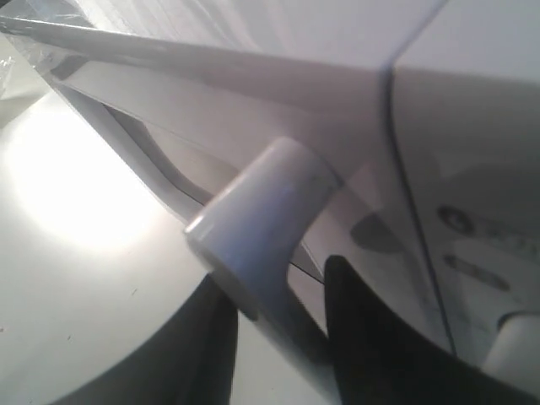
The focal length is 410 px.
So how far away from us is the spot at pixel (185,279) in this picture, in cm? about 38.6 centimeters
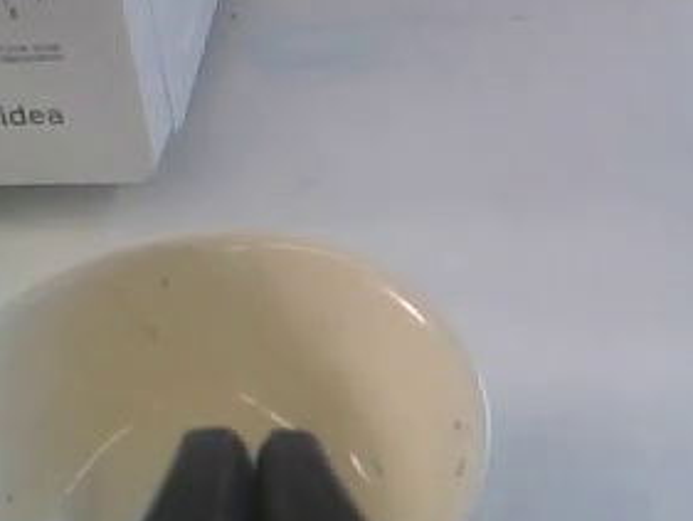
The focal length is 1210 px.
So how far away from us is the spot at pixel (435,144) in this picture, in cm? about 41.7 centimeters
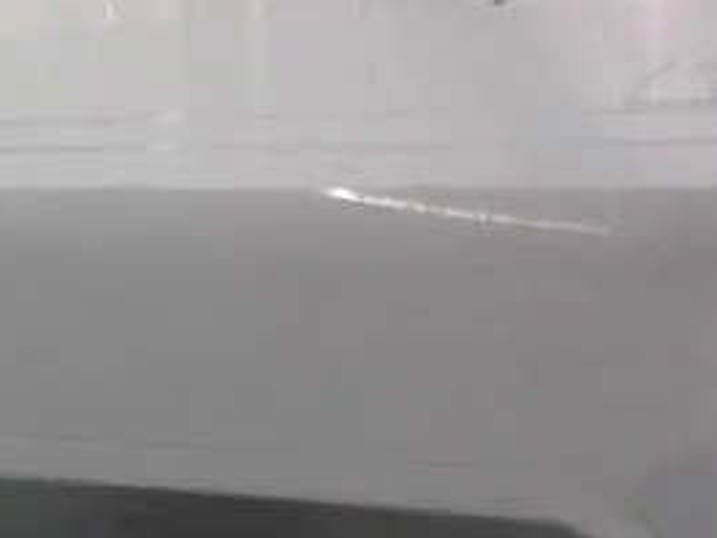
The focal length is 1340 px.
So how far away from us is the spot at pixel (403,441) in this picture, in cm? about 20.1 centimeters
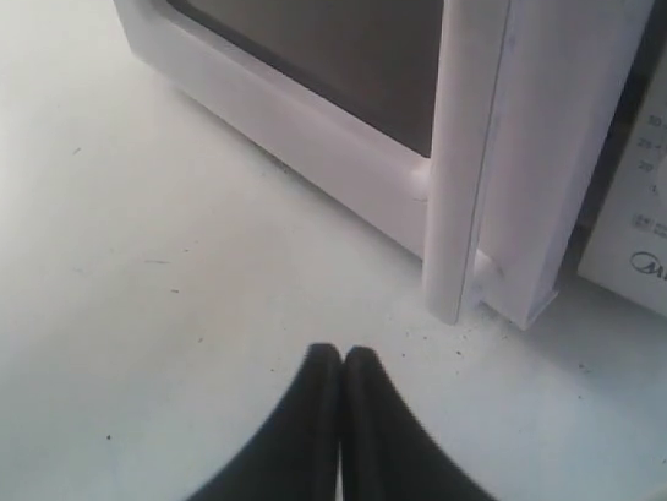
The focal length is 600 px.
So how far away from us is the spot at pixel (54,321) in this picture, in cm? about 33.2 centimeters
